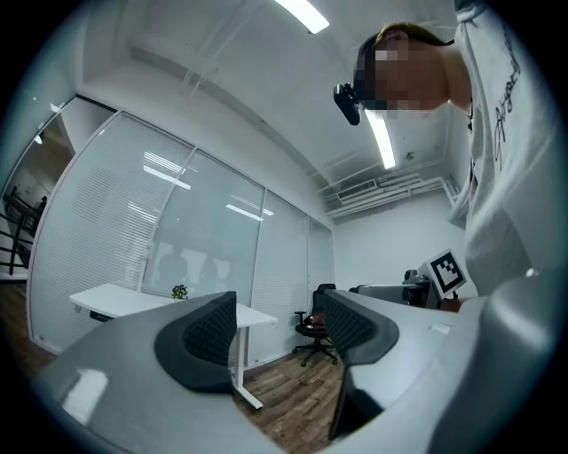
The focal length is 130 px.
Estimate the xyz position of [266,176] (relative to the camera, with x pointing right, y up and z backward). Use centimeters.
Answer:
(-29.0, 79.9, -203.5)

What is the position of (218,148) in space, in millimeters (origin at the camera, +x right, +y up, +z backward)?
(-850, 1002, -1475)

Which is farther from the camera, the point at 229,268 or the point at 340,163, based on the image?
the point at 340,163

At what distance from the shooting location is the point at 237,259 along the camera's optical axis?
137.9 centimetres

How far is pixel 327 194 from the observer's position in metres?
3.60

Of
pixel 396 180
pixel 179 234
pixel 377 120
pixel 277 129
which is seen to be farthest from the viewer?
pixel 396 180

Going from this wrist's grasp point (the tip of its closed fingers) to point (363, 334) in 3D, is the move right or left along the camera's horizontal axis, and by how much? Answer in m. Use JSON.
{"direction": "right", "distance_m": 0.031}

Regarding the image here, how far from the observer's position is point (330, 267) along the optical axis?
9.532 ft

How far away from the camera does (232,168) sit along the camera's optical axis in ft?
5.19

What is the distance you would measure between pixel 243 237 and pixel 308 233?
1.38m

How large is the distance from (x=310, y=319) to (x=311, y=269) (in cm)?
90.9

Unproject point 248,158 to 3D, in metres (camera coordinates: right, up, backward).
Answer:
(-0.539, 1.019, -1.838)

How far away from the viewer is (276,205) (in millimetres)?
2048

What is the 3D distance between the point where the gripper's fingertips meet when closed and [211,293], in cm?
133.5

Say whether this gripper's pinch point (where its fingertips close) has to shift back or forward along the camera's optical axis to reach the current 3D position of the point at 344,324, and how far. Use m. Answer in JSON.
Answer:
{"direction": "back", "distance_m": 0.046}

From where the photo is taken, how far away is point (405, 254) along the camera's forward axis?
2.23m

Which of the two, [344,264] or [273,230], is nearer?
[273,230]

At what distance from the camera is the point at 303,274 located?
7.022 ft

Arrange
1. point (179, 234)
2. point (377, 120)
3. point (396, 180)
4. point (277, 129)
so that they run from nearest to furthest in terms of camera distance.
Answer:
point (179, 234), point (377, 120), point (277, 129), point (396, 180)

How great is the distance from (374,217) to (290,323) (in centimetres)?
293.5

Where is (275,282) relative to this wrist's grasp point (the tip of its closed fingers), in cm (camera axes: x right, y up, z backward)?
(-13.2, -68.4, -156.2)

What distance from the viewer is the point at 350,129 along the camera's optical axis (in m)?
1.90

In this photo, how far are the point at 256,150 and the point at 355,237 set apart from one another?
9.438ft

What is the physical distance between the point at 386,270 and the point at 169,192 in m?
3.72

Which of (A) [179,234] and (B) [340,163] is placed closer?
(A) [179,234]

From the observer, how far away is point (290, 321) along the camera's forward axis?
1680 mm

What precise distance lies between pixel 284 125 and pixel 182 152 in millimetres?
1648
